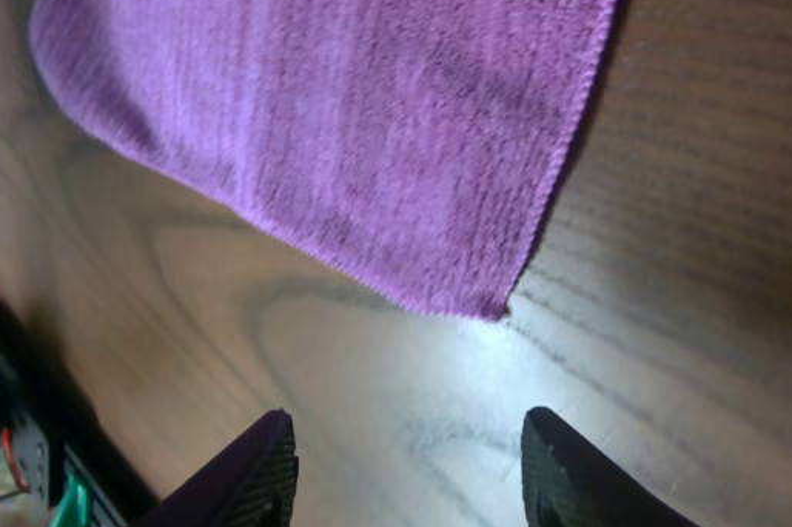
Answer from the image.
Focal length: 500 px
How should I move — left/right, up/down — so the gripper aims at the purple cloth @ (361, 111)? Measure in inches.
0.6 inches left, 1.9 inches up
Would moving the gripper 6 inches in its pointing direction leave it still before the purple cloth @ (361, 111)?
no
